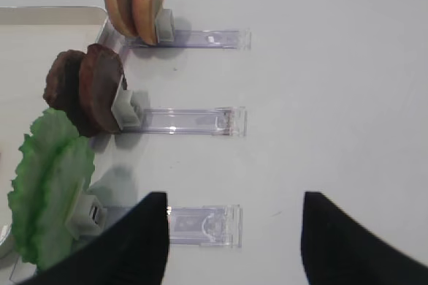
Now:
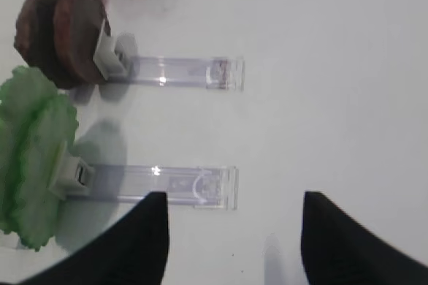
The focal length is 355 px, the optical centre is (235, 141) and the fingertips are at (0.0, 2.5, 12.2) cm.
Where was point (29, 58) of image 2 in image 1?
[56, 106]
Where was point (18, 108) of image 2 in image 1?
[45, 142]
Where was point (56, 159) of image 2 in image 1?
[73, 197]
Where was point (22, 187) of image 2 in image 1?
[43, 213]
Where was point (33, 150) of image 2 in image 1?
[55, 180]
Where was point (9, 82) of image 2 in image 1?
[41, 120]
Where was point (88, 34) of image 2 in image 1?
[107, 87]
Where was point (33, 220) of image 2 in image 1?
[49, 253]
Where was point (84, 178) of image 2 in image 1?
[97, 218]
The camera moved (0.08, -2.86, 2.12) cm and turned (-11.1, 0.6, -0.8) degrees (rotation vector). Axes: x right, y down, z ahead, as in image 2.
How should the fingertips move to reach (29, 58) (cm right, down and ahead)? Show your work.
Match in image 1: (56, 106)
Lens distortion: small
With the camera's turn undone = (56, 106) rotated by (11.1, -0.6, 0.8) degrees = (45, 31)
Parallax in y = 31 - 58 = -27 px
Pixels from centre = 31 - 141 = -110 px
Depth = (focal length * move down - pixels from centre * move ahead) / parallax = (355 * (-2.86) - (-110) * 2.12) / (-27) = (-1015.3 - (-233.2)) / (-27) = -782.1 / (-27) = 29.0 cm
Right of the camera ~ -16.6 cm
Down from the camera ~ -6.8 cm
Offset = (right, down, depth) - fingertips = (-16.6, -6.8, 29.0) - (0.0, 2.5, 12.2) = (-16.6, -9.3, 16.8) cm
If I closed now, would that point be between the fingertips? no
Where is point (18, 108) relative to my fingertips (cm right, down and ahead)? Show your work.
Match in image 1: (45, 142)
Lens distortion: small
With the camera's turn undone = (45, 142) rotated by (11.1, -0.6, 0.8) degrees = (37, 69)
Parallax in y = 69 - 108 = -39 px
Pixels from centre = 69 - 141 = -72 px
Depth = (focal length * move down - pixels from centre * move ahead) / parallax = (355 * (-2.86) - (-72) * 2.12) / (-39) = (-1015.3 - (-152.64)) / (-39) = -862.66 / (-39) = 22.1 cm
Right of the camera ~ -13.3 cm
Down from the camera ~ -2.1 cm
Offset = (right, down, depth) - fingertips = (-13.3, -2.1, 22.1) - (0.0, 2.5, 12.2) = (-13.3, -4.6, 9.9) cm
If I closed now, would that point be between the fingertips? no
